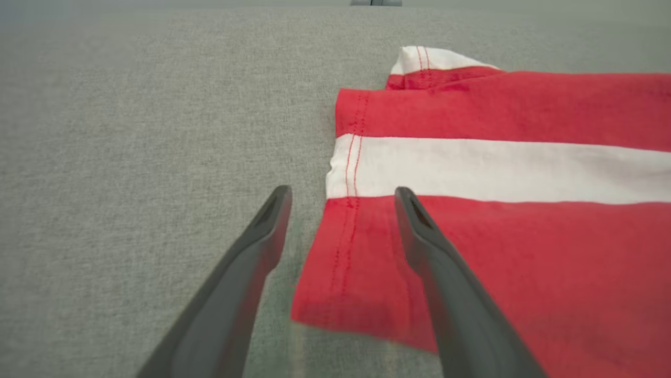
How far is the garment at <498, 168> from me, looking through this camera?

~14.3 cm.

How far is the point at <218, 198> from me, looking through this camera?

~13.4 cm.

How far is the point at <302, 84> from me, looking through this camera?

~18.0 cm.

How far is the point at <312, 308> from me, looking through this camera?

~10.7 cm.

